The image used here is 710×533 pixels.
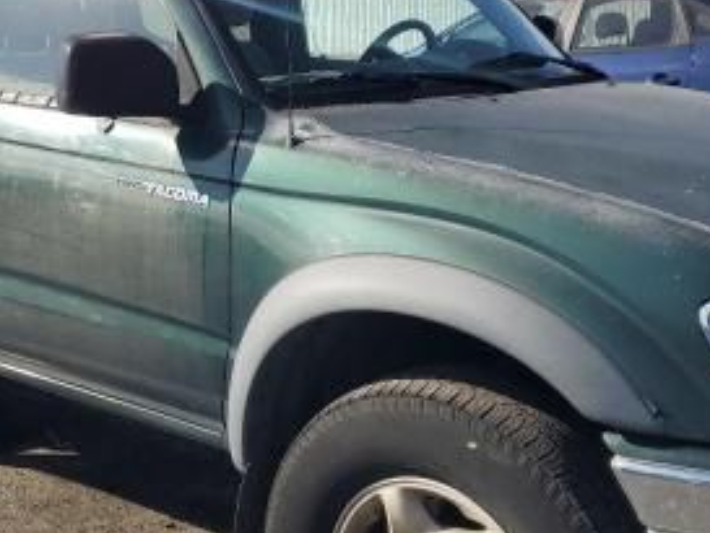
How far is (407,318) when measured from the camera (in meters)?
2.93

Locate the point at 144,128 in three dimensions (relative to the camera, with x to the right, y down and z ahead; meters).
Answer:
(-0.51, -0.33, 3.31)

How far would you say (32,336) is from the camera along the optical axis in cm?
364

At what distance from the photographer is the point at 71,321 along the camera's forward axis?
11.5 ft

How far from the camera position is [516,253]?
2673 millimetres

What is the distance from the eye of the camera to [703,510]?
8.20 feet

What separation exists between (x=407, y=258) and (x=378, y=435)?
36cm

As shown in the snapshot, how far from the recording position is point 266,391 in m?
3.12

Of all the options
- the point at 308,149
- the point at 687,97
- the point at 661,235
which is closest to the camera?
the point at 661,235

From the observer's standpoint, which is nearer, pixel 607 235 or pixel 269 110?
pixel 607 235

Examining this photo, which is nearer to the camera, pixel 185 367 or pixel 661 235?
pixel 661 235

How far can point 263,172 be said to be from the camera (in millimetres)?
3086

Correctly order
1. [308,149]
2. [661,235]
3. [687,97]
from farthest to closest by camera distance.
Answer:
[687,97] → [308,149] → [661,235]

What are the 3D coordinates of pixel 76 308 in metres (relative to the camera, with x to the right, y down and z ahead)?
(-0.70, 0.11, 3.49)

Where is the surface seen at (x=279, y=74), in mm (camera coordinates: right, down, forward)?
(-184, -470, 3368)

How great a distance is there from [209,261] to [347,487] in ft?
2.06

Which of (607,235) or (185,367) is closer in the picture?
(607,235)

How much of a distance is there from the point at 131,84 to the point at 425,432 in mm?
1027

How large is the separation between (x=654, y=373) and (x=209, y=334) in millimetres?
1119

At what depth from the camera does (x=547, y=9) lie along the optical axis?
9.66 meters

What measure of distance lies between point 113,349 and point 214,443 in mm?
356

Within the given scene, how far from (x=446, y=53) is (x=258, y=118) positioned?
2.88 feet

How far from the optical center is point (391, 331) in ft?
10.0
